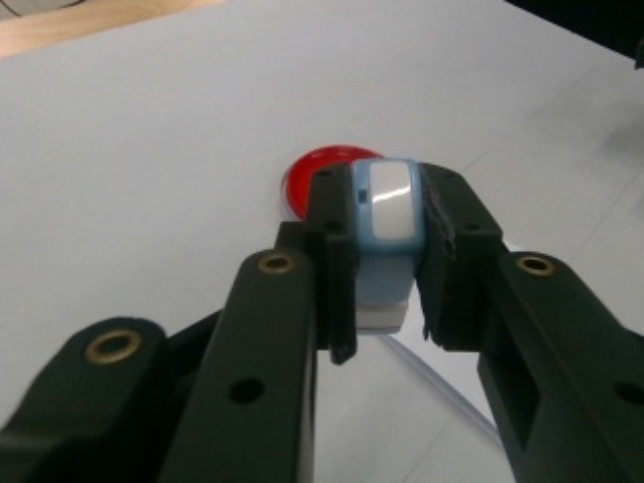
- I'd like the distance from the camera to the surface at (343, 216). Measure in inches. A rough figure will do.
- I'd say 4 in.
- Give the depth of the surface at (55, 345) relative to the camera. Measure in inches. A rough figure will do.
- Roughly 8 in.
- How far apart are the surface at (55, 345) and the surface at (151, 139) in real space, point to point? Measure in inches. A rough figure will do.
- Close to 6 in.
